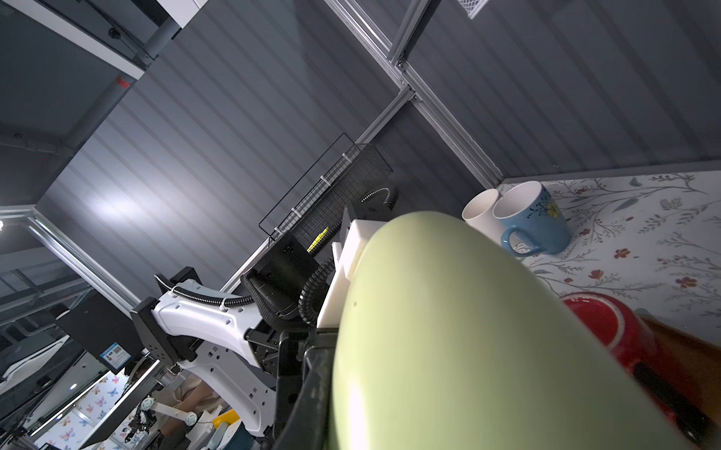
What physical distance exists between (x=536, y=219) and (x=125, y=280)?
1046mm

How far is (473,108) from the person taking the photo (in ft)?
2.136

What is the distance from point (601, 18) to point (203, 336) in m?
0.661

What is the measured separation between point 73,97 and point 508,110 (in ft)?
10.255

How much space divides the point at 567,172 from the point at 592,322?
47.8 cm

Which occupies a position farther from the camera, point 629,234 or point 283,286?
point 629,234

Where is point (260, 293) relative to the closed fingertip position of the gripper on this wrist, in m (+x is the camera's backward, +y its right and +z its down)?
(-0.127, -0.076, 0.010)

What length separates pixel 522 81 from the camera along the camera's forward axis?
49.0 cm

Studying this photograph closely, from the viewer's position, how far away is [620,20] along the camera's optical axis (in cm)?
32.3

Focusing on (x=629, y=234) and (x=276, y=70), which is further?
(x=276, y=70)

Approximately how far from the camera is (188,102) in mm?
723

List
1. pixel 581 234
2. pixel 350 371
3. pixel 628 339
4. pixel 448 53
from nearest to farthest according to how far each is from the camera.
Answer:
pixel 350 371 → pixel 628 339 → pixel 581 234 → pixel 448 53

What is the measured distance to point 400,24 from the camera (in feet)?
2.048

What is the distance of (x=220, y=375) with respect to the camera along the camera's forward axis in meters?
0.428

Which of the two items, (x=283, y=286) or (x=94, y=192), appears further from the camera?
(x=94, y=192)

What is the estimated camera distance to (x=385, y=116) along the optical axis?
746mm

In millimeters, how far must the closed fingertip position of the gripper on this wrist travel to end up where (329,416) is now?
23

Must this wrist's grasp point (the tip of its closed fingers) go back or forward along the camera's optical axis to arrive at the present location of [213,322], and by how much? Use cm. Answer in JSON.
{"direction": "forward", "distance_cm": 21.9}

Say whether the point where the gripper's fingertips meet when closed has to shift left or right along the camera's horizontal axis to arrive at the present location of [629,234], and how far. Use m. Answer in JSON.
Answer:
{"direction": "right", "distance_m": 0.393}

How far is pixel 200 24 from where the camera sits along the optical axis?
70.5 centimetres

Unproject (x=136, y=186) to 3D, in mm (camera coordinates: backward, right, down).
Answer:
(-737, -615, -90)

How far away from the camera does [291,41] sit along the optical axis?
0.725 metres

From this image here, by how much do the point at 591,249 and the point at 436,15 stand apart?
49.9 cm

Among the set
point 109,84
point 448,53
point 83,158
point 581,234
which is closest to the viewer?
point 581,234

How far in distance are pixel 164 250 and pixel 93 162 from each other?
30.2cm

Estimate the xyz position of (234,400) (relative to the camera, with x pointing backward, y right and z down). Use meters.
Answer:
(-0.434, -0.195, 0.292)

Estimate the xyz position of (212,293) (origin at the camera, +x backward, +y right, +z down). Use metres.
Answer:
(-0.355, -0.190, 0.097)
